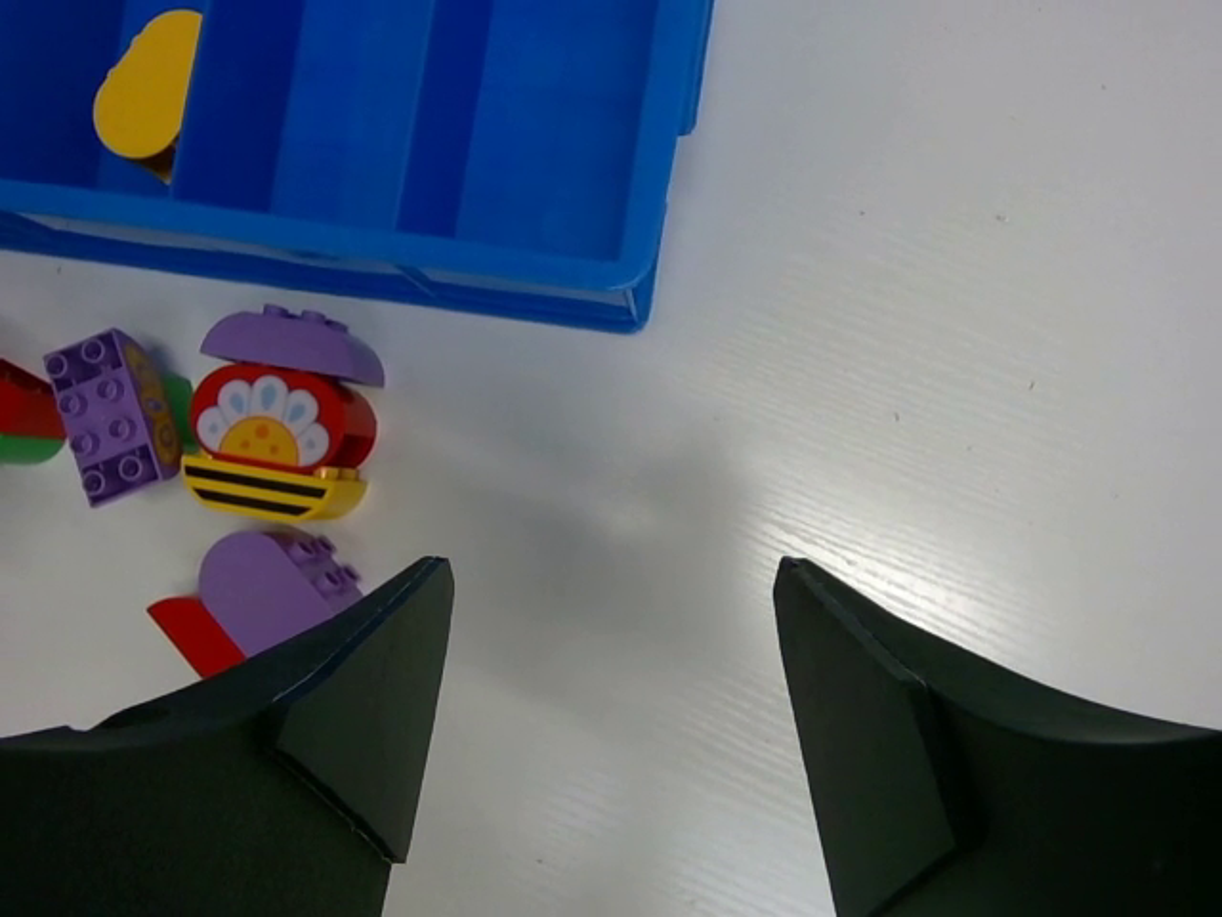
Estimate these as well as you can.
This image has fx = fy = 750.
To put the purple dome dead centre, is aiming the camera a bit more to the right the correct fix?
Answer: no
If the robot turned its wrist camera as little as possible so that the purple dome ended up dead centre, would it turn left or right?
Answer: left
